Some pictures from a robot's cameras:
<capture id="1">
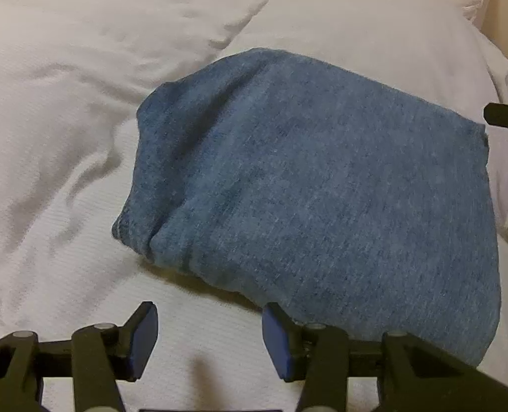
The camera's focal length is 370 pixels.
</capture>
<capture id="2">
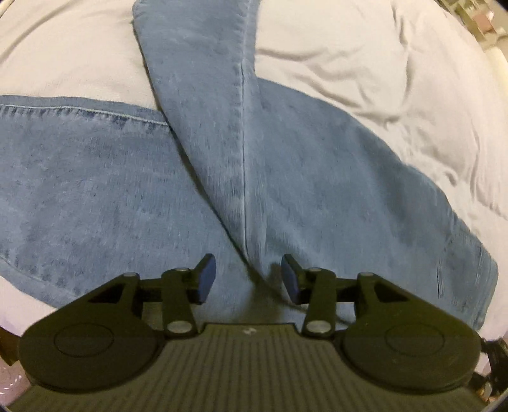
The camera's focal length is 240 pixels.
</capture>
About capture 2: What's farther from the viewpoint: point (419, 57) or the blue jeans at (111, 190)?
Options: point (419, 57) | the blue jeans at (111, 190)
point (419, 57)
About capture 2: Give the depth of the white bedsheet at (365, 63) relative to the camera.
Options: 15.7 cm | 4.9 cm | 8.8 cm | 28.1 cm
28.1 cm
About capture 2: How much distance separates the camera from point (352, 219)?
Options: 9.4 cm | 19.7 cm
19.7 cm
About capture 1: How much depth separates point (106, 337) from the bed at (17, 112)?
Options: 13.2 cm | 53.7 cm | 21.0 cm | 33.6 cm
21.0 cm
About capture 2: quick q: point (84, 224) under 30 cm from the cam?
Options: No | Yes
Yes
